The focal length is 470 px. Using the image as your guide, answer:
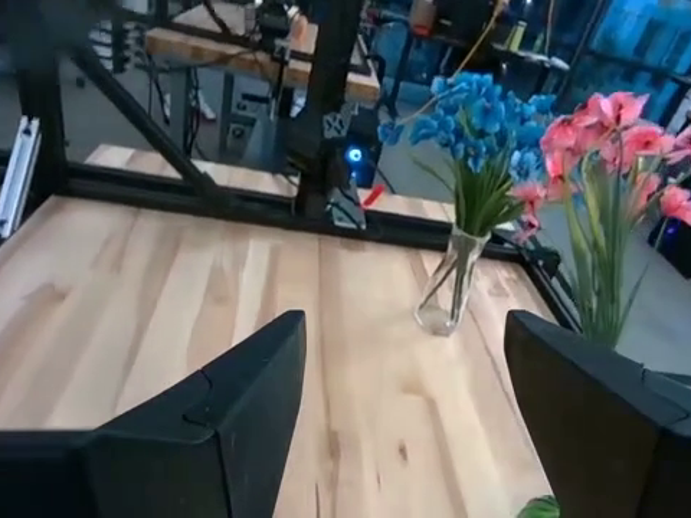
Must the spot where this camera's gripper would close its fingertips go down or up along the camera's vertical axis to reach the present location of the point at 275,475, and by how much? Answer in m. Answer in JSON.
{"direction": "down", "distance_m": 0.021}

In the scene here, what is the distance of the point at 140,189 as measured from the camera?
2.327 feet

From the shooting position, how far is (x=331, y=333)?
0.551 meters

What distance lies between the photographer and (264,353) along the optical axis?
82 millimetres

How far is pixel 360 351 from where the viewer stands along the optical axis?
536 millimetres

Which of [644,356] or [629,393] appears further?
[644,356]

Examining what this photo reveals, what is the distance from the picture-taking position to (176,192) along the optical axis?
0.714 metres

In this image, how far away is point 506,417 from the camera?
497mm

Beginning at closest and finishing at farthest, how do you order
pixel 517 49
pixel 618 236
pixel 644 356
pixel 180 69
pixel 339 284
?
pixel 618 236 → pixel 339 284 → pixel 180 69 → pixel 644 356 → pixel 517 49

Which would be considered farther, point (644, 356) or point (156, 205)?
point (644, 356)

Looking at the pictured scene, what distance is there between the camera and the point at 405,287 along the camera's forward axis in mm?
661

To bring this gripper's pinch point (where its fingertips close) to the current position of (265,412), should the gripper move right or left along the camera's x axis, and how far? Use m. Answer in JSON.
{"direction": "left", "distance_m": 0.030}

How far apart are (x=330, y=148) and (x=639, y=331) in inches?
88.17

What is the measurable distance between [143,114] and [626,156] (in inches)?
21.89

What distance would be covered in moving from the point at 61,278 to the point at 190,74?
4.402 ft

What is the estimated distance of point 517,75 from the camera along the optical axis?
4372 mm

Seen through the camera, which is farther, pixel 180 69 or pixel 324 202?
pixel 180 69

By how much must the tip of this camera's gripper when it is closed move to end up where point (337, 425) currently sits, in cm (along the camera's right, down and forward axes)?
(-2.4, 14.1, 33.9)

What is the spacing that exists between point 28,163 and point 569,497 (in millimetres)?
688

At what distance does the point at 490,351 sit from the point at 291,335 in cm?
53.9

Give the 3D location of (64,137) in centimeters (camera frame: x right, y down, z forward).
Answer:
(-37.0, -16.0, 63.3)

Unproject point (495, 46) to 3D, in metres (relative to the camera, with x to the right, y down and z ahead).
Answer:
(1.331, -1.876, 4.021)

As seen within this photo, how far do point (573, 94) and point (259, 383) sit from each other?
5.618 meters

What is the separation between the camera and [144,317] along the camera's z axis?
51.1cm

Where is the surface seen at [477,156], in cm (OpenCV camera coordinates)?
(13.0, -10.2, 45.3)

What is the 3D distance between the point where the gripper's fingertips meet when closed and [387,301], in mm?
518

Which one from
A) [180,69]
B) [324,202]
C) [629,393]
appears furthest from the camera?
[180,69]
